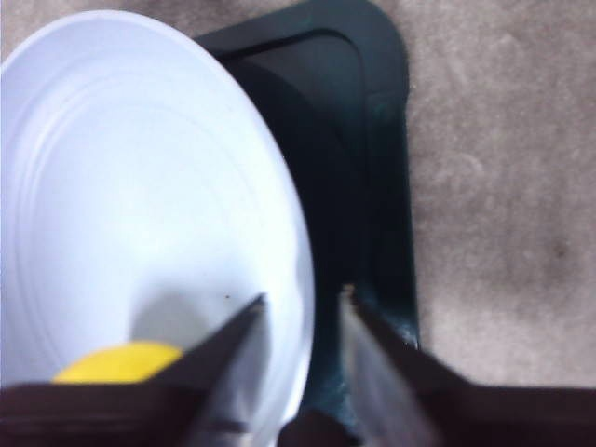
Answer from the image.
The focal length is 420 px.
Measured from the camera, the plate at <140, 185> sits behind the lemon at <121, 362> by 0.03 m.
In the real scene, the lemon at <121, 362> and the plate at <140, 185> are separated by 0.07 m, point to point.
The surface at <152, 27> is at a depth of 0.14 m.
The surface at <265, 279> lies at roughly 0.15 m from the camera.
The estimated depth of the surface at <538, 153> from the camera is 0.12 m.
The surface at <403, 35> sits 0.13 m from the camera.
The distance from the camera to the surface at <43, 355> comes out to 0.21 m.
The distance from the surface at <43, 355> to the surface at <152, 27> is 0.17 m.
